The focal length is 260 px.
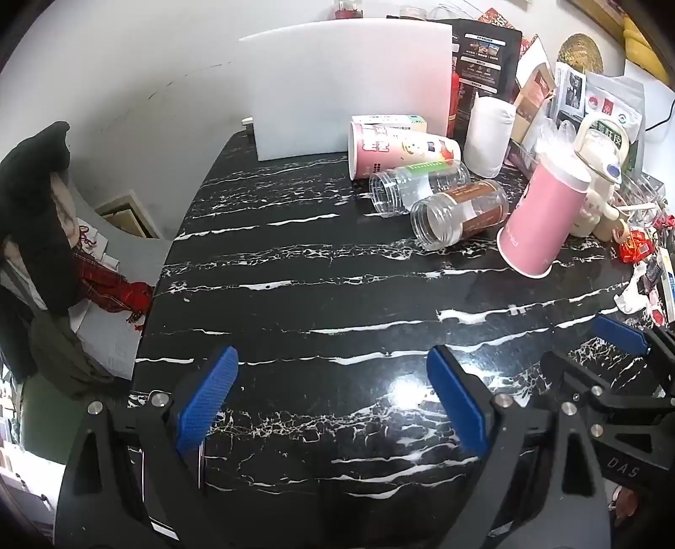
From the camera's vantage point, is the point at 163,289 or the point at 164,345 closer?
the point at 164,345

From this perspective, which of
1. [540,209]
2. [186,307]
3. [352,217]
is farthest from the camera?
[352,217]

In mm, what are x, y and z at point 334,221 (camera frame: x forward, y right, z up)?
(325, 2, 61)

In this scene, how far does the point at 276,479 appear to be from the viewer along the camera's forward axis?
155 mm

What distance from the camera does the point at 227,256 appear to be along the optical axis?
30.6cm

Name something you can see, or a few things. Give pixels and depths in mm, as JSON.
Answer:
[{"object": "pink paper cup", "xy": [541, 222], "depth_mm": 202}, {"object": "black marble table", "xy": [317, 295], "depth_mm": 261}]

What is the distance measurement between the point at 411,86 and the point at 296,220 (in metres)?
0.30

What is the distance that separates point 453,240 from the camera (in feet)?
0.83

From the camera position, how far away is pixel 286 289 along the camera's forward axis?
0.27m

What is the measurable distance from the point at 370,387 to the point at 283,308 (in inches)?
4.53

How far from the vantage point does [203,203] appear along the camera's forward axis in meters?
0.39

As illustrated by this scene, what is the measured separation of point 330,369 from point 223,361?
132mm

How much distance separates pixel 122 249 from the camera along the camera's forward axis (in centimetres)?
66.7

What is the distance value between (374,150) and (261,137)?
8.97 inches

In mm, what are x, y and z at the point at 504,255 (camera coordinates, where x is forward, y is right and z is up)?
(266, 210, 18)

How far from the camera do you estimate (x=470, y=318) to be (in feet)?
0.75

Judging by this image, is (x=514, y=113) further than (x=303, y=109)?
No

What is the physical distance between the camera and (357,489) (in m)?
0.15
